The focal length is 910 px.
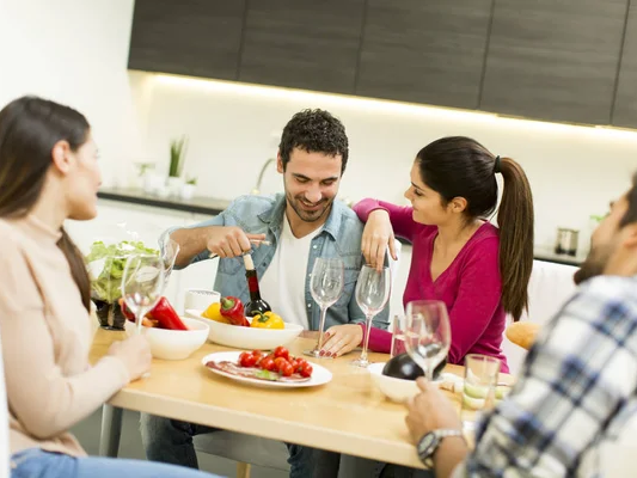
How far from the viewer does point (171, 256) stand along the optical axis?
6.85 feet

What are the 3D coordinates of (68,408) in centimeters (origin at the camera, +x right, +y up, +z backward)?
(-41, -27, -149)

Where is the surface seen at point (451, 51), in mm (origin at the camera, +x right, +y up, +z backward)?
(688, 970, -4728)

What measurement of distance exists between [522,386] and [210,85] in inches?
172

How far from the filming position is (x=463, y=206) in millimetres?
2477

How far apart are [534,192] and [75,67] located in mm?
2561

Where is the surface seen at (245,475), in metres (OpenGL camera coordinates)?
(-0.22, -0.70, -2.71)

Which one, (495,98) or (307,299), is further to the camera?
(495,98)

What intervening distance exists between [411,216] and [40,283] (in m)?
1.46

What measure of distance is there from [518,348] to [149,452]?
3.64 ft

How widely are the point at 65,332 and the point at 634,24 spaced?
376 cm

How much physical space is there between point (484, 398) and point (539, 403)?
51 cm

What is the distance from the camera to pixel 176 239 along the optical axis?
2.59 m

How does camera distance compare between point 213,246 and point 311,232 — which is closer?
point 213,246

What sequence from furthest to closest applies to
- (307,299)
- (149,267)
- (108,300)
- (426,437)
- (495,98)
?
(495,98)
(307,299)
(108,300)
(149,267)
(426,437)

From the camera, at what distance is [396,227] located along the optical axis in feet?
9.21

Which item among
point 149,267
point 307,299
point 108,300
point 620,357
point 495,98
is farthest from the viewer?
point 495,98

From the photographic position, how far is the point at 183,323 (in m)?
1.99

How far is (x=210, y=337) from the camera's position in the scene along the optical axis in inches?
84.5

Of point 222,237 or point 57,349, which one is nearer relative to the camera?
point 57,349

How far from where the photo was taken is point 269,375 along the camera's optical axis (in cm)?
179

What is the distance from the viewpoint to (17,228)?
1584 millimetres

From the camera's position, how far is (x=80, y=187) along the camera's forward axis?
166cm
